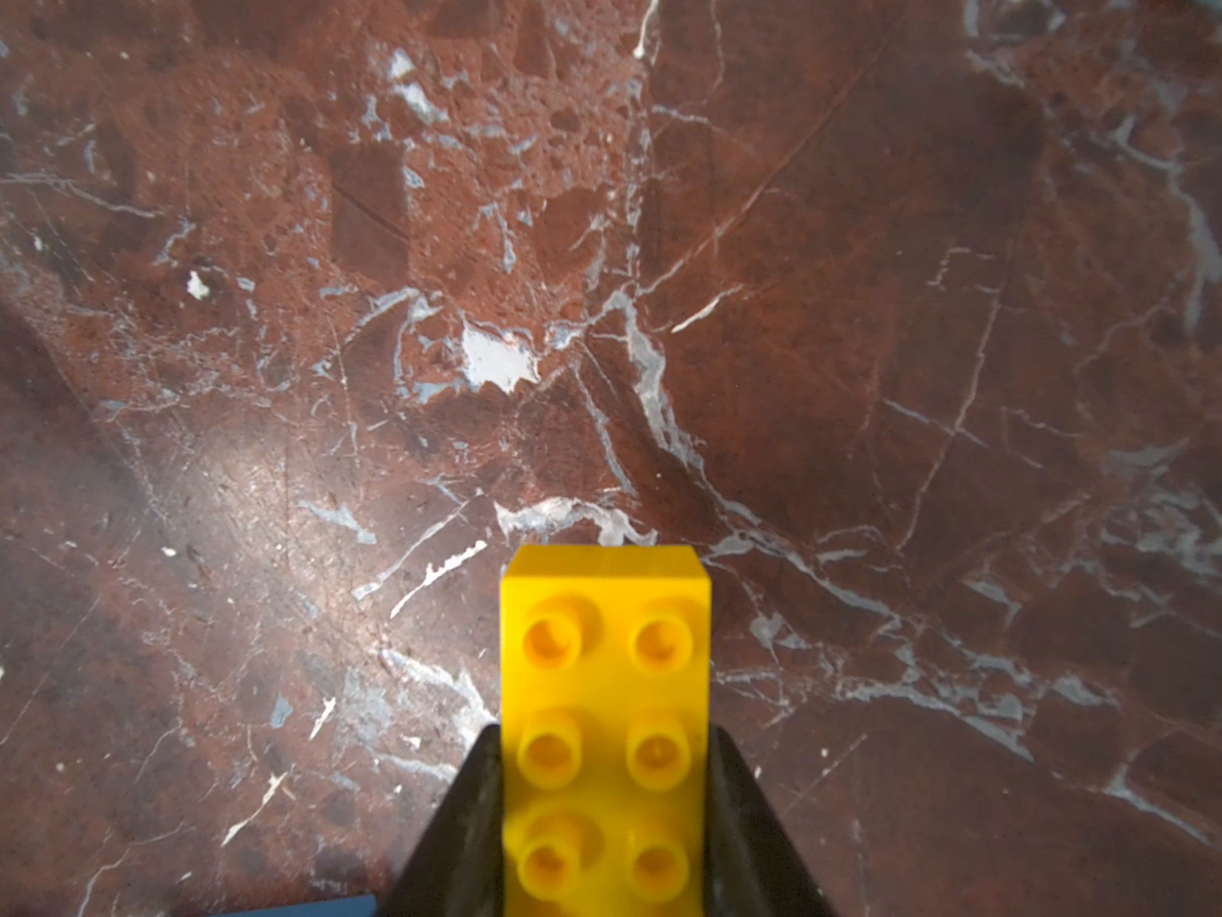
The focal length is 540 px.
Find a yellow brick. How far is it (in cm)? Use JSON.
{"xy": [604, 611], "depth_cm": 8.2}
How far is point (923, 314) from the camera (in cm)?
13.7
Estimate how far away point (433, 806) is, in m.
0.148
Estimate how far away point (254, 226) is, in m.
0.137
